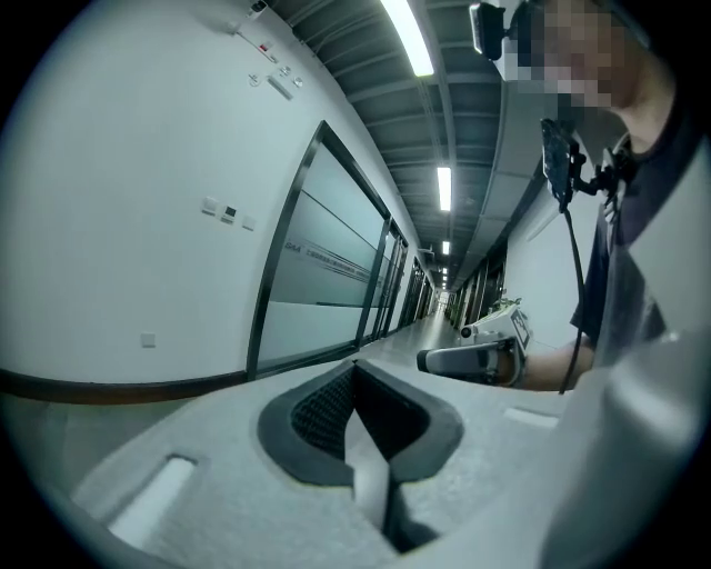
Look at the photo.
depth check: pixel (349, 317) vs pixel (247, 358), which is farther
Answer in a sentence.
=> When pixel (349, 317) and pixel (247, 358) are compared by camera distance, the farther is pixel (349, 317).
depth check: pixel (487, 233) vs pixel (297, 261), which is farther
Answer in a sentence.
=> When pixel (487, 233) and pixel (297, 261) are compared by camera distance, the farther is pixel (487, 233).
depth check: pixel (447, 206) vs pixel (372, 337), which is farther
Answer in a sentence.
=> When pixel (447, 206) and pixel (372, 337) are compared by camera distance, the farther is pixel (372, 337).
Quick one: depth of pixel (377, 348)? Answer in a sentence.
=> The range from the camera to pixel (377, 348) is 10.5 feet.
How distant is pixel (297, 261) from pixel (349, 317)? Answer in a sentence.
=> Measured point to point, pixel (349, 317) and pixel (297, 261) are 4.5 feet apart.
